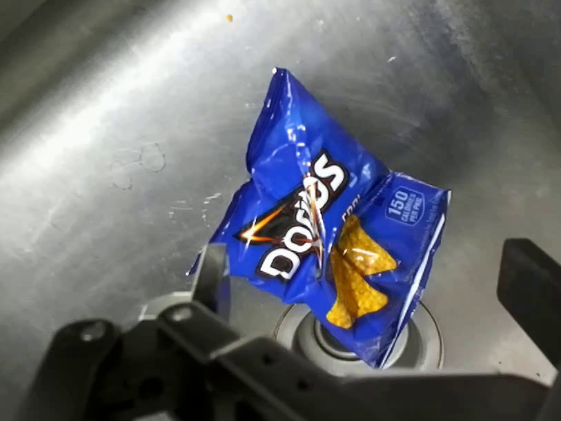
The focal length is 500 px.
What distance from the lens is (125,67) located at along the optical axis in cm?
27.9

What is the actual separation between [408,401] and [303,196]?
0.562 feet

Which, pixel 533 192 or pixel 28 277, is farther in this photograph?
pixel 28 277

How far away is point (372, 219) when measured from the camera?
10.32 inches

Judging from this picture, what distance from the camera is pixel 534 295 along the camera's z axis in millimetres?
141

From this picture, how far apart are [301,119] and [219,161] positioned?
2.79 inches

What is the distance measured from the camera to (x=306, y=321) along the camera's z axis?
0.352m

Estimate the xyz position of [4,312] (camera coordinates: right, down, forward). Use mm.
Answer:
(-179, 66, 324)

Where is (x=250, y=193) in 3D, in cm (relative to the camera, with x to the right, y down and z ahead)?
(-1.6, -0.9, 26.9)

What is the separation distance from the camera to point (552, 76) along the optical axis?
25.2 centimetres

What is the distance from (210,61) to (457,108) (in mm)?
142

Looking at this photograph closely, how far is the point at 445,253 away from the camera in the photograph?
31.7 centimetres

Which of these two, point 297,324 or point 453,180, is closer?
point 453,180

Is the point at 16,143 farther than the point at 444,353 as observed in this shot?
No

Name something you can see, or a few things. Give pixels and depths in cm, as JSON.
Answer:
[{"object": "round metal drain", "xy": [424, 339], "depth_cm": 34.3}]

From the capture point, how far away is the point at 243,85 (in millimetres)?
284

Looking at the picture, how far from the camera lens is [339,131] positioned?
25.9 cm

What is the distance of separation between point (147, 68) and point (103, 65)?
24mm
